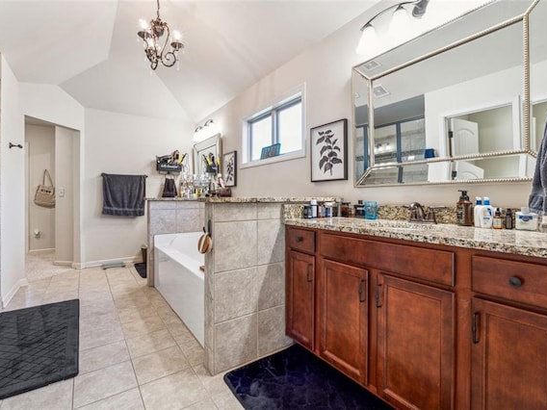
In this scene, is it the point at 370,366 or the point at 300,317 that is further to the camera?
the point at 300,317

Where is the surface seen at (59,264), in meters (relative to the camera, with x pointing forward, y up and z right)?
(4.29, -0.94, -3.38)

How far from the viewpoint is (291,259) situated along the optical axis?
1.87 meters

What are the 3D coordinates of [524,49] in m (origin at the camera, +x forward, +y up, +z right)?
(1.37, 0.79, 1.27)

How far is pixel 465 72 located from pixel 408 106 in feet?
1.14

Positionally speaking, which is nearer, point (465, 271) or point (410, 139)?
point (465, 271)

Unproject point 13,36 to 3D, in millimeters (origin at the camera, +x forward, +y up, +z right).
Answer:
(2592, 1612, -2476)

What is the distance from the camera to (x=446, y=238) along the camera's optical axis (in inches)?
42.0

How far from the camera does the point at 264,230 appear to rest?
182 cm

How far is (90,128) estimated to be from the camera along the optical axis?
168 inches

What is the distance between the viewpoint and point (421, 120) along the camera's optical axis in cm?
178

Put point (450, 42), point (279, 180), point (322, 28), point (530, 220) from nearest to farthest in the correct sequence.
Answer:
point (530, 220), point (450, 42), point (322, 28), point (279, 180)

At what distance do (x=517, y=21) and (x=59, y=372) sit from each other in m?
3.21

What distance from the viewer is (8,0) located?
2220 millimetres

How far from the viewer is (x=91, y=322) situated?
90.7 inches

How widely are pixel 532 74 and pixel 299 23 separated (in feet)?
5.86

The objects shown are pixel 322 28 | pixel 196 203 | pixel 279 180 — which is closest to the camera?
pixel 322 28

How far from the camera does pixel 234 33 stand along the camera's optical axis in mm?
2815

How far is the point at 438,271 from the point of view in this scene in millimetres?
1091

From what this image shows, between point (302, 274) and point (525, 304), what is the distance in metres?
1.10

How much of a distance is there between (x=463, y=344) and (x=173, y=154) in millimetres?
4843

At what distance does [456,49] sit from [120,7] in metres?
3.18

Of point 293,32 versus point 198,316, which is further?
point 293,32
